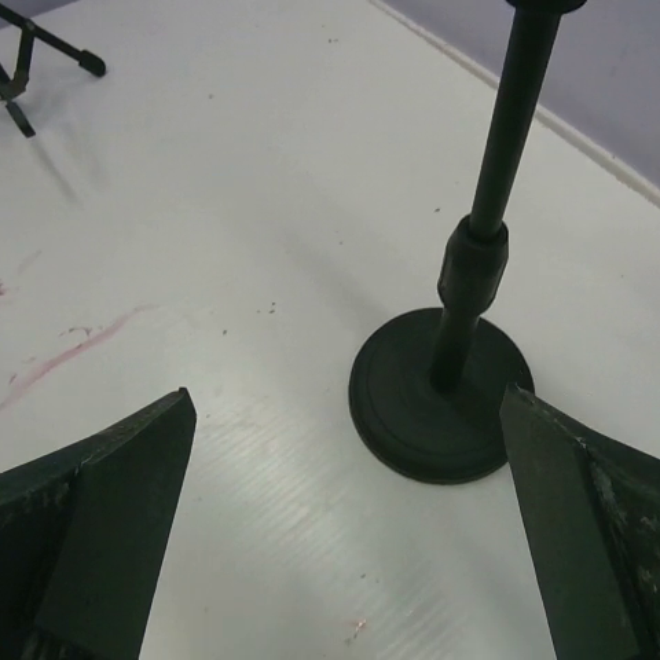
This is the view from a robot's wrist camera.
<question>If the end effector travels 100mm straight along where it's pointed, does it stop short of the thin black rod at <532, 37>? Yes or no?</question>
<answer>No</answer>
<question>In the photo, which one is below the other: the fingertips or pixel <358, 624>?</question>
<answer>Pixel <358, 624> appears below the fingertips in the photo.</answer>
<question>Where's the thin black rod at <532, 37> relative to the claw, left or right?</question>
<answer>Relative to my fingers, the thin black rod at <532, 37> is on my right.</answer>
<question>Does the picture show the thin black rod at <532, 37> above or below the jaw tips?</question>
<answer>The thin black rod at <532, 37> appears above the jaw tips in the picture.</answer>
